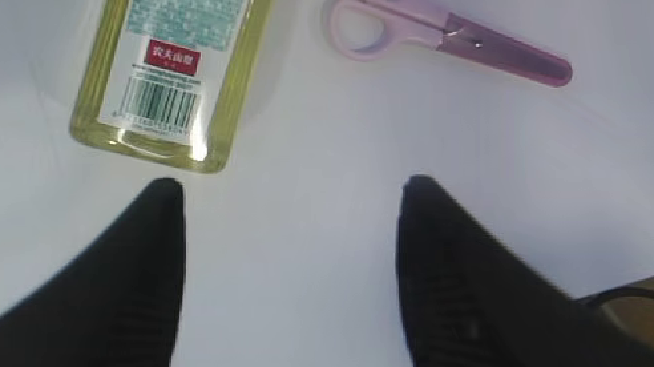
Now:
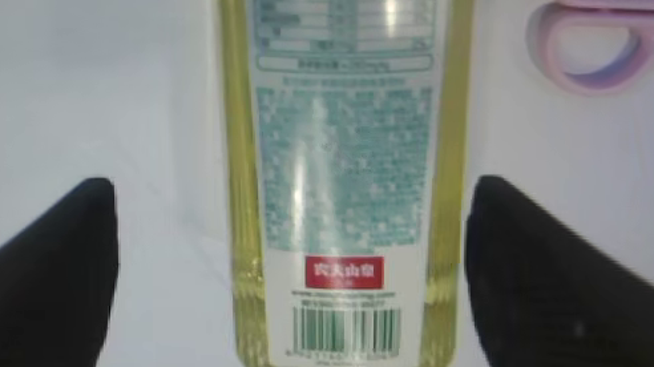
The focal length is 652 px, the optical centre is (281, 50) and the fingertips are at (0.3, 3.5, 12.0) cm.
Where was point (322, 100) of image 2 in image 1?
out of view
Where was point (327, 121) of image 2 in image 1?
out of view
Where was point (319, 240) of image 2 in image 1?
[163, 29]
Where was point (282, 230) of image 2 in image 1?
[140, 18]
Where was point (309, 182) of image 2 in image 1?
out of view
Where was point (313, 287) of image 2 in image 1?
[147, 64]
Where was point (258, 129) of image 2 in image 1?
out of view
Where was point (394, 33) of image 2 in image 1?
out of view
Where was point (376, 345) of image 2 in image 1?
[178, 120]
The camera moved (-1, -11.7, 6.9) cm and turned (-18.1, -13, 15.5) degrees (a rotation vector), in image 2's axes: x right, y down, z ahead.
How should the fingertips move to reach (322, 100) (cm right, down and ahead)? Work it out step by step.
Match in image 1: out of view, so can't triangulate
Depth ≈ 14.0 cm
Right of the camera = (x − centre x) × depth / focal length = (322 − 281) × 14.0 / 652 = 0.9 cm
Down from the camera = (y − centre y) × depth / focal length = (100 − 50) × 14.0 / 652 = 1.1 cm
From the fingertips = (right, down, depth) − fingertips = (0.9, 1.1, 14.0) − (0.3, 3.5, 12.0) = (0.6, -2.4, 2.0) cm
Would the fingertips close on that exact spot? no
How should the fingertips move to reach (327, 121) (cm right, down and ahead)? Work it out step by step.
Match in image 1: out of view, so can't triangulate
Depth ≈ 14.1 cm
Right of the camera = (x − centre x) × depth / focal length = (327 − 281) × 14.1 / 652 = 1.0 cm
Down from the camera = (y − centre y) × depth / focal length = (121 − 50) × 14.1 / 652 = 1.5 cm
From the fingertips = (right, down, depth) − fingertips = (1.0, 1.5, 14.1) − (0.3, 3.5, 12.0) = (0.7, -2.0, 2.1) cm
Would the fingertips close on that exact spot? no
